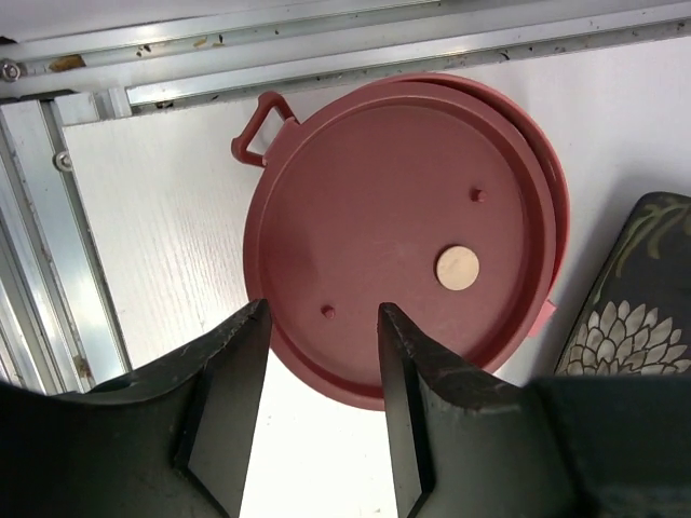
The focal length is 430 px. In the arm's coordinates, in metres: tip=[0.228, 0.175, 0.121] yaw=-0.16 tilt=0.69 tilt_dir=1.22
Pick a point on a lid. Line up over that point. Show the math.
Lid: pixel (406, 194)
Where the gripper would land: (312, 281)
Offset right in the image ≈ 0.042 m
Offset up in the image ≈ 0.038 m
Image right, in the arm's axes = (cos(yaw), sin(yaw)) = (cos(-0.16), sin(-0.16)) = (0.987, -0.159)
Image up, in the arm's axes = (-sin(yaw), cos(yaw)) = (0.159, 0.987)
Move = offset right · image right + offset up · image up = 0.042 · (0.987, -0.159) + 0.038 · (0.159, 0.987) = (0.047, 0.031) m
Target = tip + move = (0.228, 0.175) + (0.047, 0.031) = (0.275, 0.206) m
Length of the move = √(0.047² + 0.031²) = 0.056 m
Lined up before moving (within 0.02 m)? 0.056 ≥ 0.02, so no
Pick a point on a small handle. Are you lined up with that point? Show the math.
Small handle: pixel (270, 99)
Where the gripper would land: (312, 281)
Offset right in the image ≈ -0.016 m
Offset up in the image ≈ 0.082 m
Image right, in the arm's axes = (cos(yaw), sin(yaw)) = (cos(-0.16), sin(-0.16)) = (0.987, -0.159)
Image up, in the arm's axes = (-sin(yaw), cos(yaw)) = (0.159, 0.987)
Move = offset right · image right + offset up · image up = -0.016 · (0.987, -0.159) + 0.082 · (0.159, 0.987) = (-0.003, 0.083) m
Target = tip + move = (0.228, 0.175) + (-0.003, 0.083) = (0.225, 0.258) m
Length of the move = √((-0.003)² + 0.083²) = 0.083 m
Lined up (within 0.02 m)? 0.083 ≥ 0.02, so no
